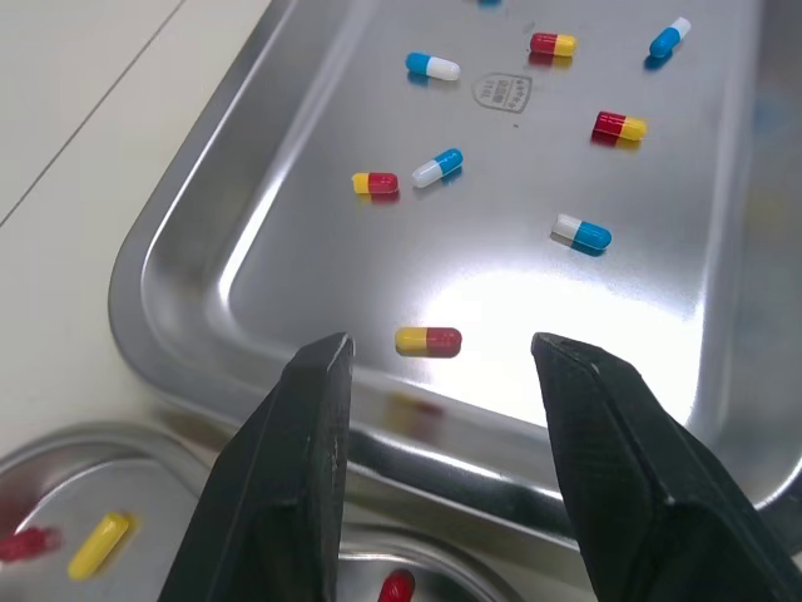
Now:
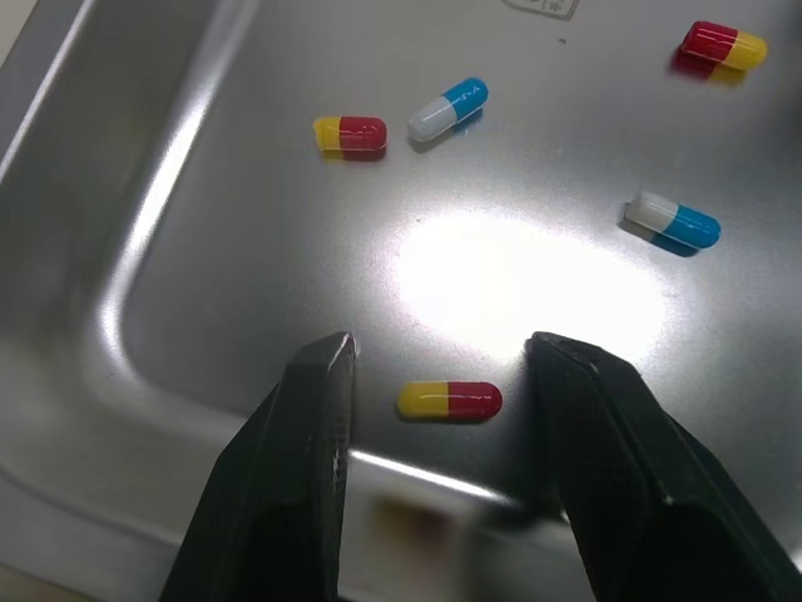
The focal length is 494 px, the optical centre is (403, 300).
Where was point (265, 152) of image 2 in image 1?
[322, 196]
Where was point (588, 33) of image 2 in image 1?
[533, 120]
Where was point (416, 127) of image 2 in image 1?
[416, 178]
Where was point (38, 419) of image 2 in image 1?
[182, 339]
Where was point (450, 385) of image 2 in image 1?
[428, 329]
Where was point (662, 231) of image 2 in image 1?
[573, 238]
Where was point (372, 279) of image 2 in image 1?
[385, 270]
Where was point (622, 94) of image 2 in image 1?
[554, 157]
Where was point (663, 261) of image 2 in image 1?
[576, 258]
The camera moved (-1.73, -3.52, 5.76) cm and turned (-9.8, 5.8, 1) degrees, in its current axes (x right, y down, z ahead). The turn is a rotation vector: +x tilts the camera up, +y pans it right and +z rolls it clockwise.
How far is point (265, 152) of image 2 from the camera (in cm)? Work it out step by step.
In image 1: (322, 196)
Lens distortion: small
Corrected for the turn = (322, 196) rotated by (9.8, -5.8, -1) degrees = (261, 102)
Shift in y = 102 - 152 = -50 px
Pixels from centre = 102 - 300 = -198 px
Depth = (focal length * move down - pixels from centre * move ahead) / shift = (494 * (-3.52) - (-198) * 5.76) / (-50) = (-1738.88 - (-1140.48)) / (-50) = -598.4 / (-50) = 12.0 cm
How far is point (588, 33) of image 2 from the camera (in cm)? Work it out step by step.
In image 1: (533, 120)
Lens distortion: small
Corrected for the turn = (533, 120) rotated by (9.8, -5.8, -1) degrees = (485, 20)
Shift in x = 485 - 588 = -103 px
Pixels from centre = 485 - 403 = 82 px
Depth = (focal length * move right - pixels from centre * move ahead) / shift = (494 * (-1.73) - 82 * 5.76) / (-103) = (-854.62 - 472.32) / (-103) = -1326.94 / (-103) = 12.9 cm
